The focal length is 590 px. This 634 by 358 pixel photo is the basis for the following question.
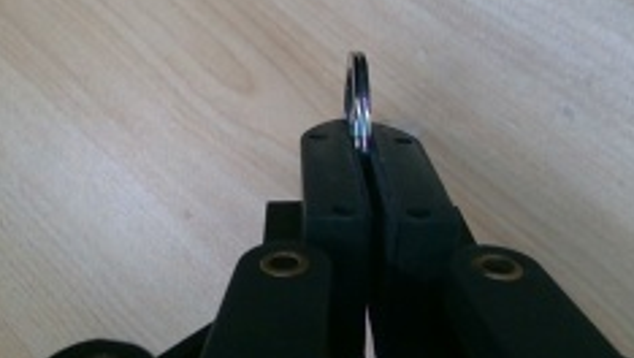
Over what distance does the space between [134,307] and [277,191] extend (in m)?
0.054

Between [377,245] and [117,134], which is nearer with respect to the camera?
[377,245]

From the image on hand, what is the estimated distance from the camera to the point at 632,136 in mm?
150

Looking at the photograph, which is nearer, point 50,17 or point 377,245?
point 377,245

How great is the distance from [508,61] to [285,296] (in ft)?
0.376

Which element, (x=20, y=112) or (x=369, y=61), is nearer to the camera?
(x=369, y=61)

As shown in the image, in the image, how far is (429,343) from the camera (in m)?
0.081

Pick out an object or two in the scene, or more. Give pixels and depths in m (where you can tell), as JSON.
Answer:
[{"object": "table", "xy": [71, 31], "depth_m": 0.186}, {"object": "small metal ring", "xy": [358, 96]}]

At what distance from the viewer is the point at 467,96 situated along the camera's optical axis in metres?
0.159

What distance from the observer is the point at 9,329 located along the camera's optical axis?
0.179 meters

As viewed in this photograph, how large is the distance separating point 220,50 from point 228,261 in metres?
0.062

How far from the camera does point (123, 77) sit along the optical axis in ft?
0.592

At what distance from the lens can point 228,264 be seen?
0.550ft

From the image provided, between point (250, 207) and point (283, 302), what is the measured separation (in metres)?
0.102

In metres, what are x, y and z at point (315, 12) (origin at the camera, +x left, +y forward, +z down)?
(0.000, 0.170, -0.049)

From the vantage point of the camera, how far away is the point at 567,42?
15.5 centimetres

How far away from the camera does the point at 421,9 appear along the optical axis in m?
0.164

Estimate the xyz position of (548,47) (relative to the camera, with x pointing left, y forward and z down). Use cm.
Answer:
(-6.2, 15.6, -3.5)
